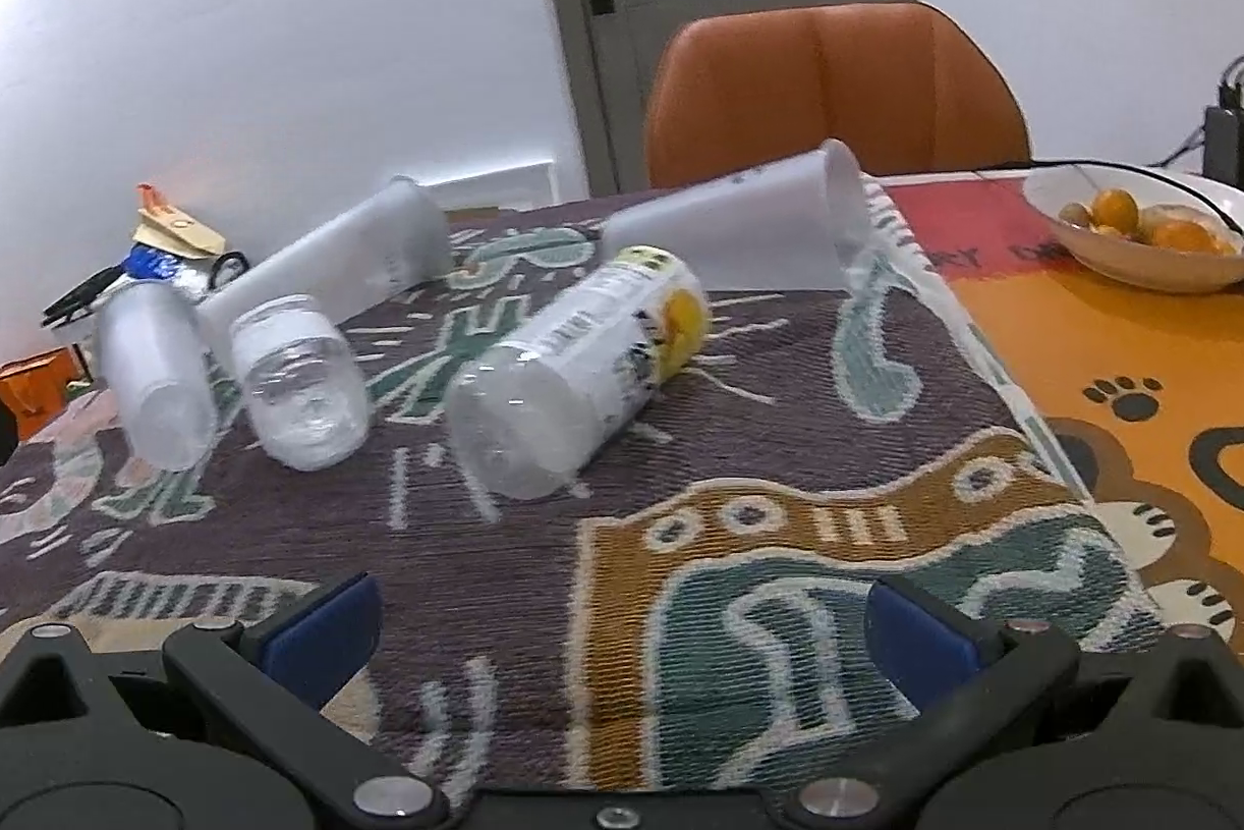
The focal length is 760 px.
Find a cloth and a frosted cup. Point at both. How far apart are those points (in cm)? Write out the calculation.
Cloth: at (661, 622), depth ≈ 23.3 cm
Frosted cup: at (791, 222), depth ≈ 38.8 cm
Offset across the image ≈ 18.2 cm
Depth offset = 38.8 - 23.3 = 15.5 cm
Straight-line distance = sqrt(offset across the image^2 + depth offset^2) = sqrt(18.2^2 + 15.5^2) = 23.9 cm
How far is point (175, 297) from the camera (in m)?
0.46
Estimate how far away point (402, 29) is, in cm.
166.5
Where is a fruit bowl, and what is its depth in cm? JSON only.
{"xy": [1136, 264], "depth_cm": 37.2}
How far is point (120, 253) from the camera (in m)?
1.94
